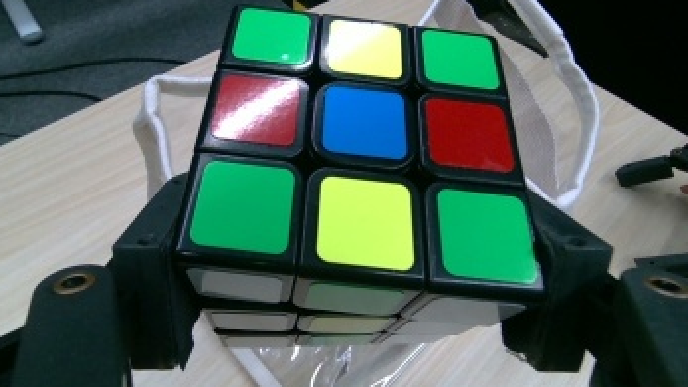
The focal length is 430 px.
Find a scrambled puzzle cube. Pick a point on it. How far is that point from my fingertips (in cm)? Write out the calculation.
Where the fingertips would meet: pixel (338, 207), depth ≈ 11.4 cm
Scrambled puzzle cube: pixel (355, 241), depth ≈ 6.7 cm
Ahead = object depth − fingertip depth = 6.7 − 11.4 = -4.7 cm
Right of the fingertips ≈ -0.1 cm
Down from the fingertips ≈ 0.2 cm
Straight-line distance = √(ahead² + right² + down²) = √((-4.7)² + (-0.1)² + 0.2²) = 4.7 cm
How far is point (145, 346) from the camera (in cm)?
7.1
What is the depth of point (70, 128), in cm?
41.6
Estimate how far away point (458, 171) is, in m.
0.074
